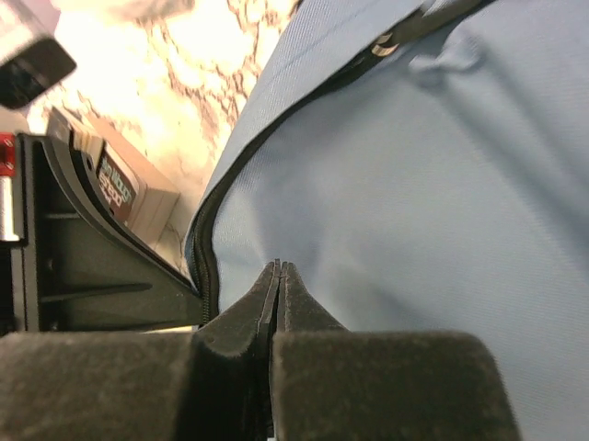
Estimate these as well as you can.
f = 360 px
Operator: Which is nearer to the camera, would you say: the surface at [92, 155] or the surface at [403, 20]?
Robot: surface at [403, 20]
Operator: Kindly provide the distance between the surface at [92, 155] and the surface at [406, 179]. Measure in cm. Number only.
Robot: 24.8
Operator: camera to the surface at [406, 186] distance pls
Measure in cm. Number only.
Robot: 16.5
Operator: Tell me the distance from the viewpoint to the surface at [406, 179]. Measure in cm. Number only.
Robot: 16.5
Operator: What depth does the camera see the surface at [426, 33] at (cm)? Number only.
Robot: 14.8
